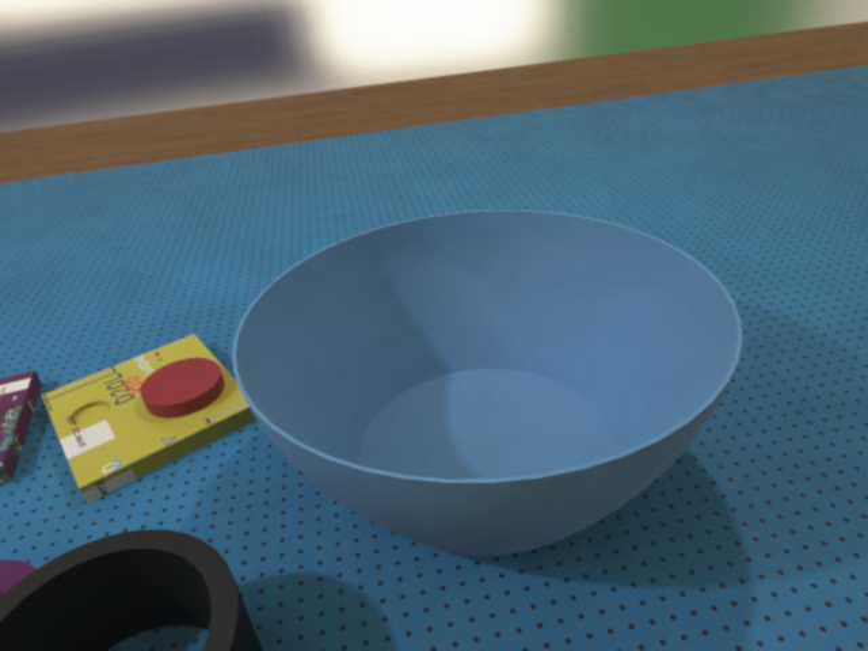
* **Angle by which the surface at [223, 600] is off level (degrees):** 0
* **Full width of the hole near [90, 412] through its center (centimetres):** 2.2
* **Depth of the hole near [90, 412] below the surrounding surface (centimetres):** 0.3
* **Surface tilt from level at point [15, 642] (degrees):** 90
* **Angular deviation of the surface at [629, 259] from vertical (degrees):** 17
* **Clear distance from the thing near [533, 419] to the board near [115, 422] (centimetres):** 5.3
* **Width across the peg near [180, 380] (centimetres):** 4.6
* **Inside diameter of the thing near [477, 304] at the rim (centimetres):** 21.2
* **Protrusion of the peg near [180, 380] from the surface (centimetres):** 0.9
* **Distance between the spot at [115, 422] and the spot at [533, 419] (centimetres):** 23.5
